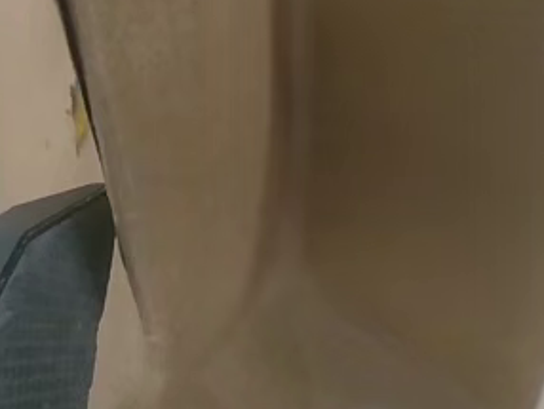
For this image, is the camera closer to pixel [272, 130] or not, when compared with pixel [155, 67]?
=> no
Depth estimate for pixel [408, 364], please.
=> approximately 6.3 inches
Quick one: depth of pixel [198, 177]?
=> approximately 4.0 inches
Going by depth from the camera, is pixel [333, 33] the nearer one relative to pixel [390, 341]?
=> yes
